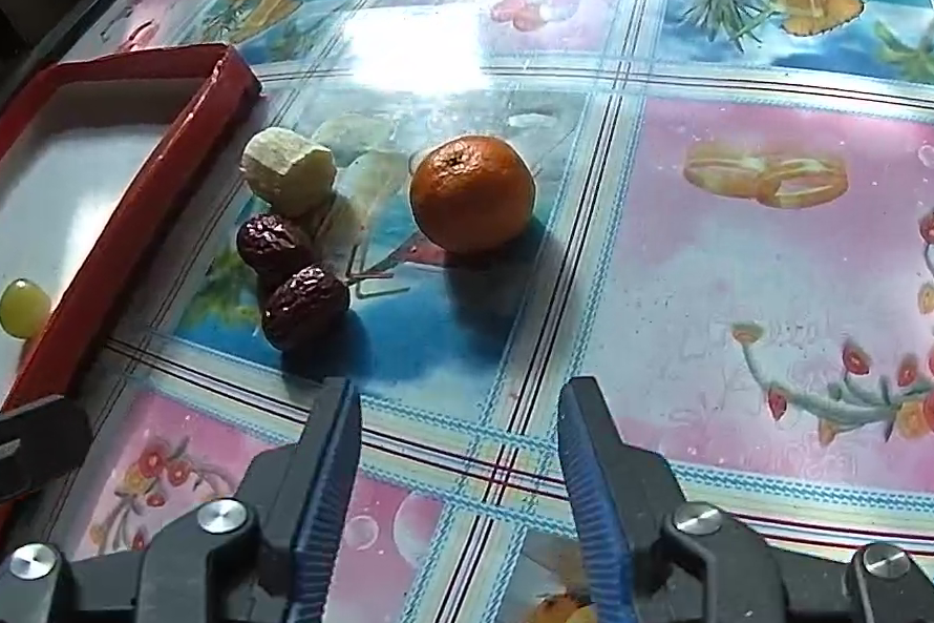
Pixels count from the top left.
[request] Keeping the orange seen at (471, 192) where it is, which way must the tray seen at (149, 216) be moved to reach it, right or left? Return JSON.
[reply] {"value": "right"}
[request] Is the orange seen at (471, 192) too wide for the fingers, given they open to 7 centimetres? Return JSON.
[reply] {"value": false}
